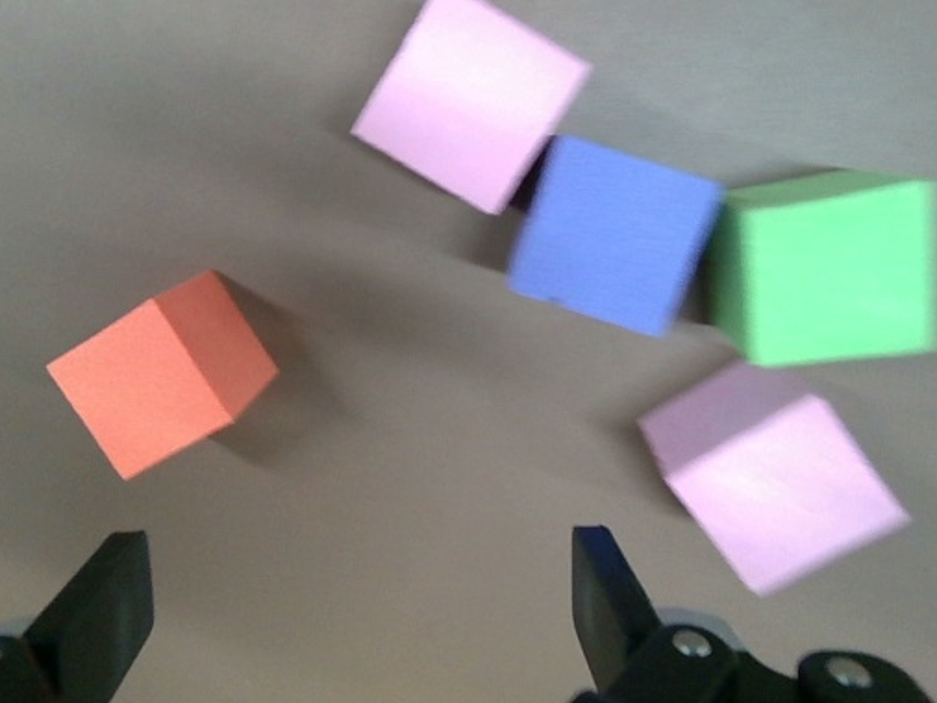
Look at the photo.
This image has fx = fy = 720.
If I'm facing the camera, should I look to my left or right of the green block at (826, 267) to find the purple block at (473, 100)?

Right.

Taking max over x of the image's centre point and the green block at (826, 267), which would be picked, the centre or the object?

The object.

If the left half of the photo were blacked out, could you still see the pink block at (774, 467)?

Yes.

